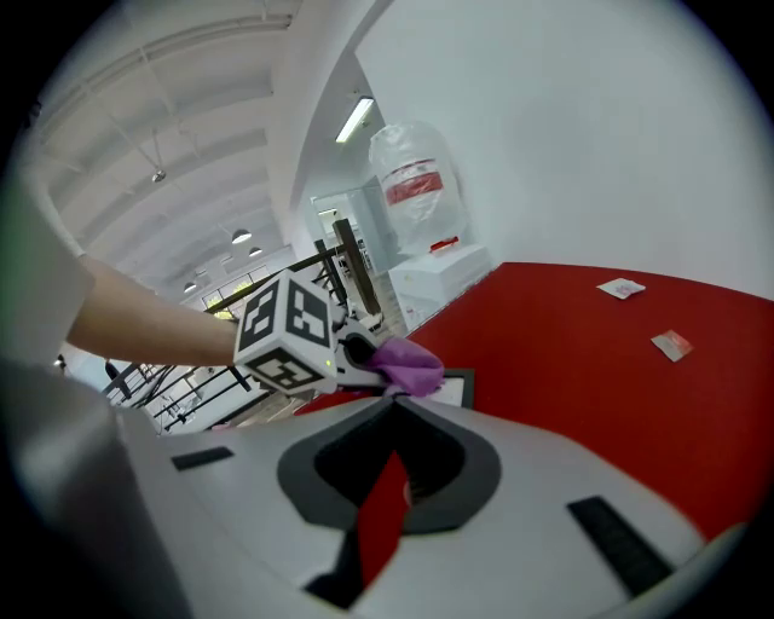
Do you know how wide the cloth is? 6.1 cm
